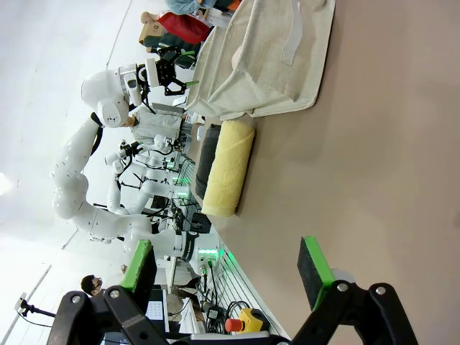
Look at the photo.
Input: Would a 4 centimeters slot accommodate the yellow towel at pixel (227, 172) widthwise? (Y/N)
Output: N.
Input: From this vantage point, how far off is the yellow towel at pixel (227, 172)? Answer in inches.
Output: 21.9 inches.
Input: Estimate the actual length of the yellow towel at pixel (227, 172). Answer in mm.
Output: 209 millimeters.
